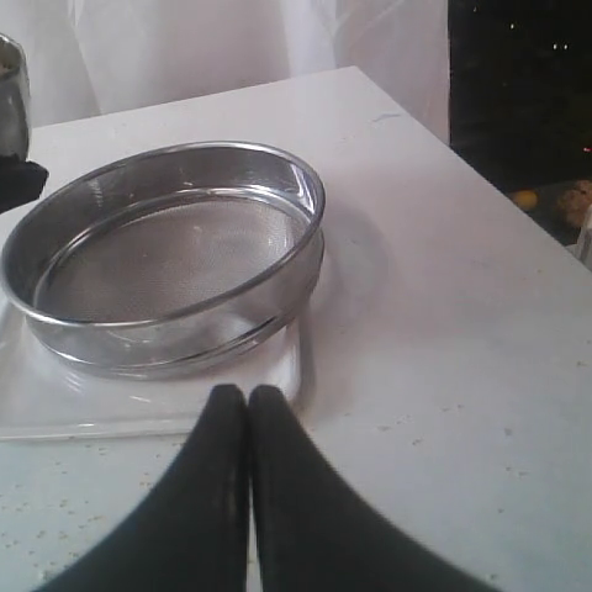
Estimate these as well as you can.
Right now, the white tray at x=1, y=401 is 10.8 inches from the gripper tips.
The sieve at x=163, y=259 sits 13.0 inches from the gripper's fingertips.
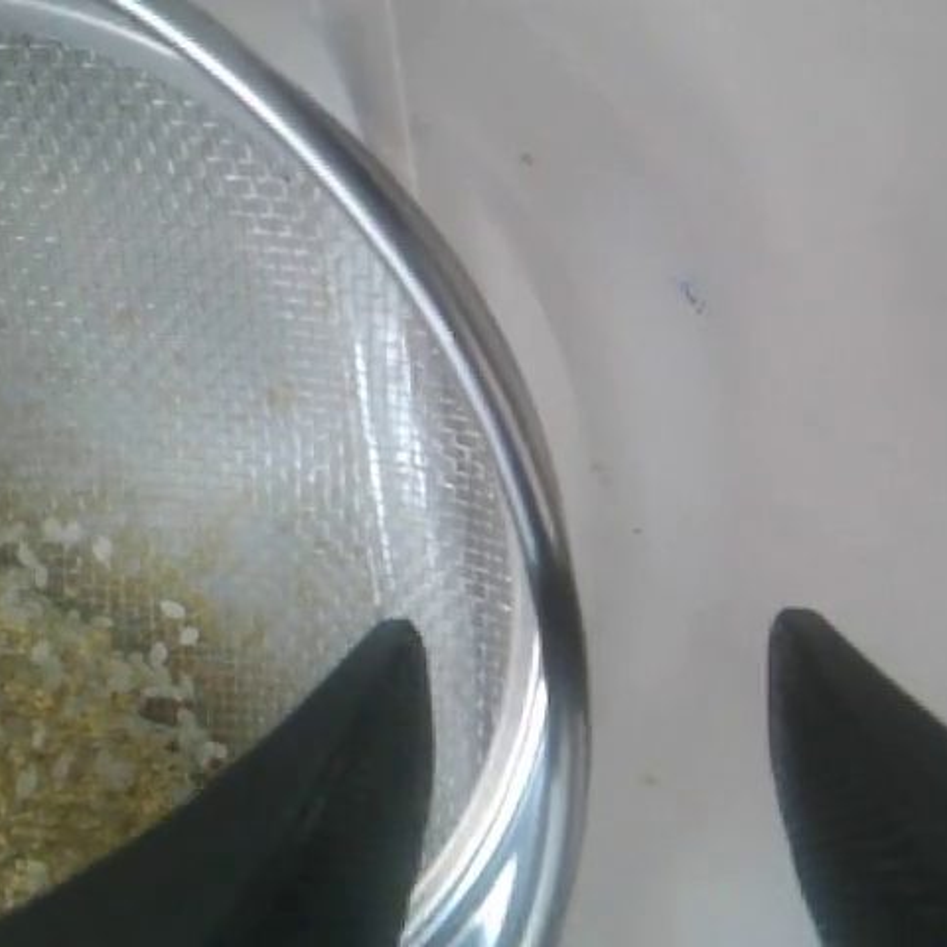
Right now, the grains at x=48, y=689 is 4.2 inches from the gripper tips.
